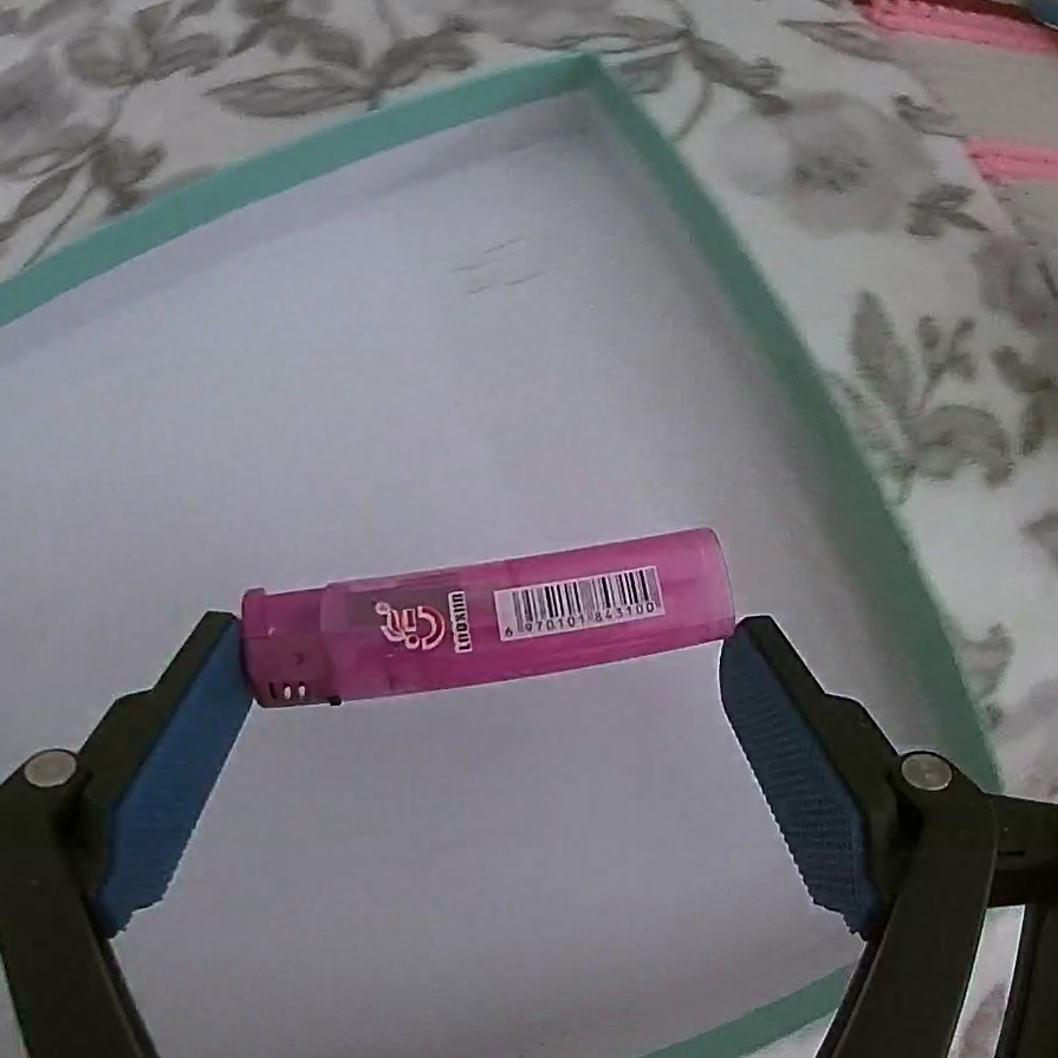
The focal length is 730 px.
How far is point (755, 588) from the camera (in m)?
0.153
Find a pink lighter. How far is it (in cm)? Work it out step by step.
Position in the image: (482, 617)
Edges: (479, 564), (495, 682)
Span in the image = sqrt((495 - 479)^2 + (682 - 564)^2) = 119 px
True span: about 1.9 cm
Distance = focal length * true span / span in the image = 730 * 1.9 / 119 = 11.7 cm
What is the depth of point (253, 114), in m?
0.226
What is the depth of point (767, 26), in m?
0.223
